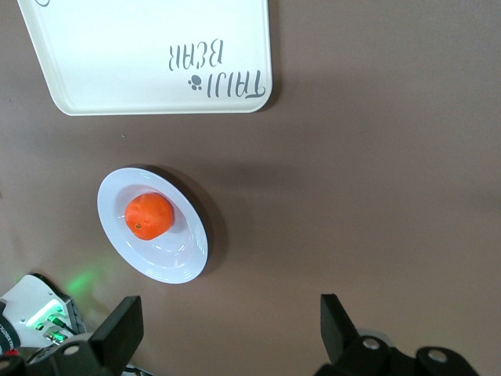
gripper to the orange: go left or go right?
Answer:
left
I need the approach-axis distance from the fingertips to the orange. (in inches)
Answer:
11.8
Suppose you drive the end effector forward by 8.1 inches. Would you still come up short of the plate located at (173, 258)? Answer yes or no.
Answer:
yes
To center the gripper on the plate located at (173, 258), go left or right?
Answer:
left
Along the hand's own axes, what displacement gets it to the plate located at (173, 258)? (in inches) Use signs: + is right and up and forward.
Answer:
[-4.9, -4.1, 14.1]
